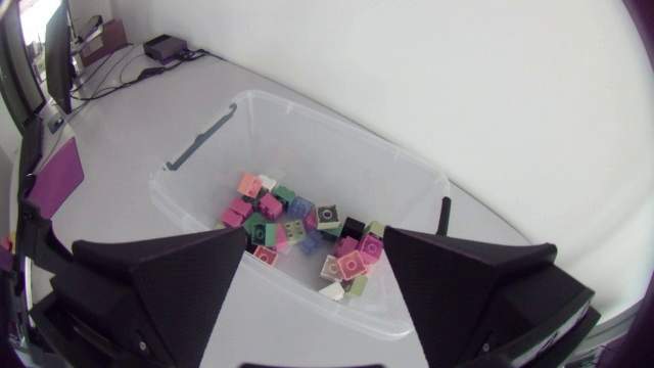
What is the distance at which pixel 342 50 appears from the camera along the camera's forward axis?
0.453 meters

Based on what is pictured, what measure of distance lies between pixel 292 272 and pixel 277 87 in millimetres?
480

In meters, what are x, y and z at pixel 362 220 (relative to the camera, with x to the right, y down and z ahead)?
(0.069, 0.075, 0.353)

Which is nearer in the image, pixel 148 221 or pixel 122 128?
pixel 148 221

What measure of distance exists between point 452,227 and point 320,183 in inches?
11.42

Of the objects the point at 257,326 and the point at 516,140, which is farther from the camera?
the point at 516,140

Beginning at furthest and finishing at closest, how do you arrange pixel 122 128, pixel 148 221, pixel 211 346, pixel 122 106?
pixel 122 106
pixel 122 128
pixel 148 221
pixel 211 346

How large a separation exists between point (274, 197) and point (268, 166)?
0.051 m

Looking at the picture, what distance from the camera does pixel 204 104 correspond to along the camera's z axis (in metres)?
0.529

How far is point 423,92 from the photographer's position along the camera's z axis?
0.411 metres

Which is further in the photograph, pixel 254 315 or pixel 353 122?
pixel 353 122

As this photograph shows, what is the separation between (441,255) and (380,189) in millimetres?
237

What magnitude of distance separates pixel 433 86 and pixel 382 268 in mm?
342

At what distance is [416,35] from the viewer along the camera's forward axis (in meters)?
0.342

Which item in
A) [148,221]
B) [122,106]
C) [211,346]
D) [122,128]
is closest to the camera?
[211,346]

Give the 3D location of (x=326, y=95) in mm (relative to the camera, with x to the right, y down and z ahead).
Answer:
(22, -192, 561)

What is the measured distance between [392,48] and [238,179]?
368 mm

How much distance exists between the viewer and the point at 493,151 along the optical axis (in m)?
0.382

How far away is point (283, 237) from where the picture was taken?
324mm

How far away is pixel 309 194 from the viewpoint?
369 millimetres

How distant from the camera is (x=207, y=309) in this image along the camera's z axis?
65 mm

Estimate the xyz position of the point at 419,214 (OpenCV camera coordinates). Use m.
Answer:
(0.122, 0.050, 0.258)

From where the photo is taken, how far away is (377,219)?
1.101 feet
